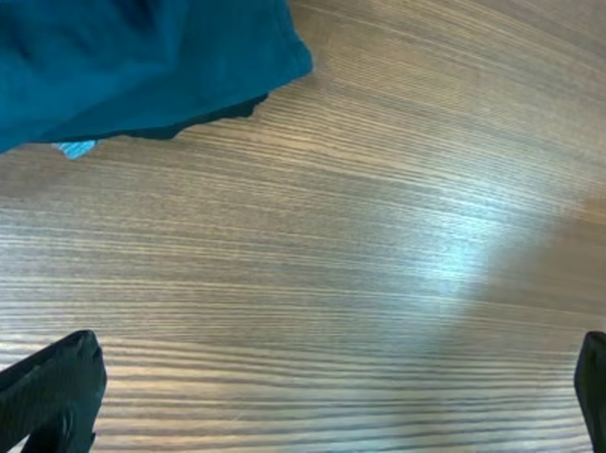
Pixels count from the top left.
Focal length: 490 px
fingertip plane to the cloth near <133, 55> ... 124 millimeters
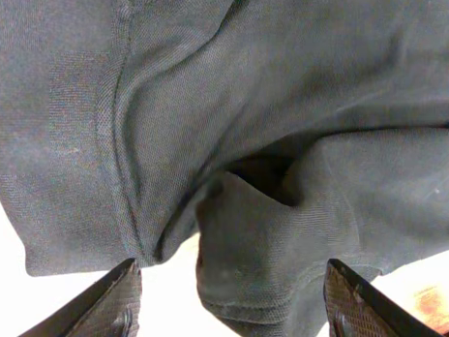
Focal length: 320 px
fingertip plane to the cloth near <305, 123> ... 108 millimeters
